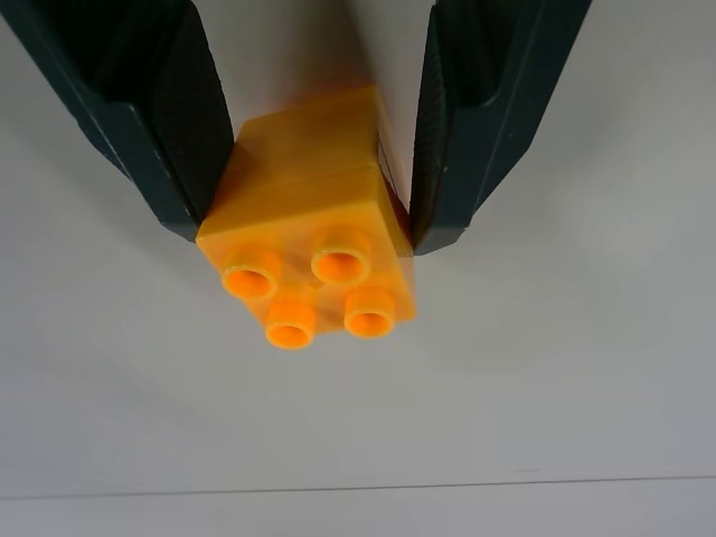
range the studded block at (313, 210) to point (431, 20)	36mm
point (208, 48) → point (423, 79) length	38mm
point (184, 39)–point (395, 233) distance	46mm
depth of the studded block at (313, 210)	70mm
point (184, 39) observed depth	67mm
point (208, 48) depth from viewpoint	76mm
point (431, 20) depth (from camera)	70mm
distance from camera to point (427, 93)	73mm
